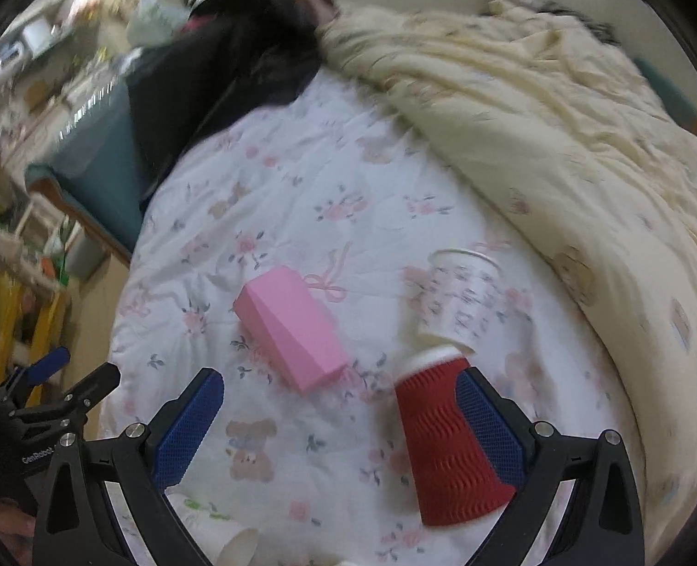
Which object lies further away from the lens, the red ribbed paper cup at column 447, row 439 or the pink faceted cup at column 290, row 326?
Answer:
The pink faceted cup.
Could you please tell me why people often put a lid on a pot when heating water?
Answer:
A lid keeps the heat in, so the water boils faster.
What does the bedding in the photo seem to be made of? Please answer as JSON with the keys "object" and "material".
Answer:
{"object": "bedding", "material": "fabric"}
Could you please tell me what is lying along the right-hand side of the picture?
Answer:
A crumpled cream quilt
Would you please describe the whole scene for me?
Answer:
Several cup-like objects, including a pink one, a red one and a white one, lie on a pale sheet with a floral and teddy bear print. A crumpled quilt is bunched up along one side, and there is clutter in the blurry background. Black gripper fingers with blue pads reach in from the bottom of the view.
